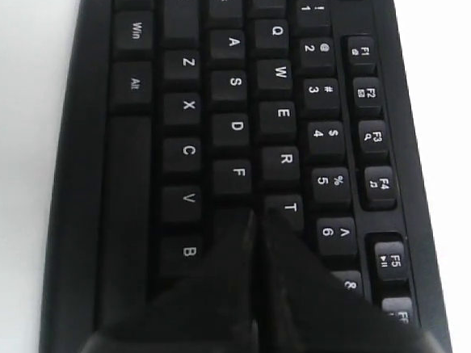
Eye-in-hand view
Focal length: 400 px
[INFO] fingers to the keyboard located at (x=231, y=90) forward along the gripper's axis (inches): 2.3
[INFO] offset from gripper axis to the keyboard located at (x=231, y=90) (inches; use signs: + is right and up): (-0.4, 1.5)
